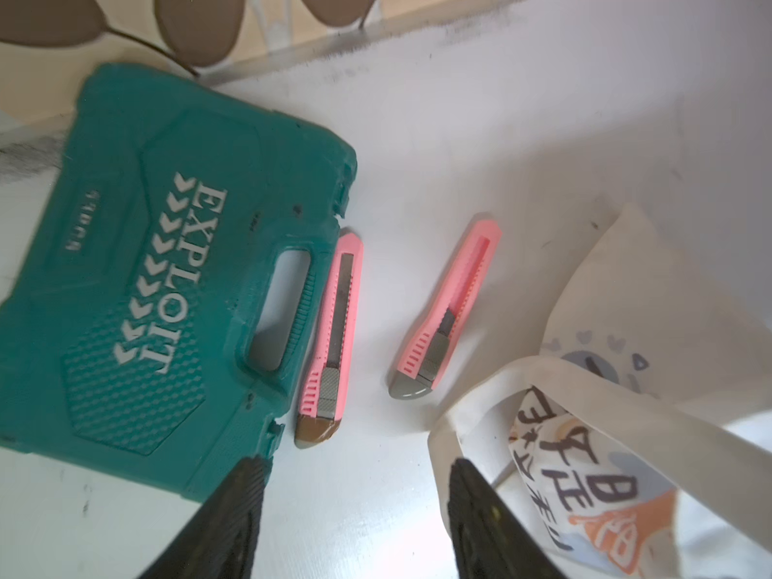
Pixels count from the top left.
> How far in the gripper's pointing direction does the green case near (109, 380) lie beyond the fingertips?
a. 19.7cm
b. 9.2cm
b.
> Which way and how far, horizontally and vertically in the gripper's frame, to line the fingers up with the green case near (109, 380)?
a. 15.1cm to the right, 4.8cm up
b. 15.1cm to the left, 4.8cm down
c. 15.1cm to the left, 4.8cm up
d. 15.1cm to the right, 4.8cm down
b.
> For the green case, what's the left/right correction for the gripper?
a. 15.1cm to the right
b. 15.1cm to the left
b.
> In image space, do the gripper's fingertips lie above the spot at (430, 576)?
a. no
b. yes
b.
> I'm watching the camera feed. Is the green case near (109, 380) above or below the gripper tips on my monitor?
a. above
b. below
a.
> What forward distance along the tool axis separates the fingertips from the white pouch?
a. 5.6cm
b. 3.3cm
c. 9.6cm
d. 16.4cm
a.
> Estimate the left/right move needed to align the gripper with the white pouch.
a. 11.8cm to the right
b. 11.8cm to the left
a.
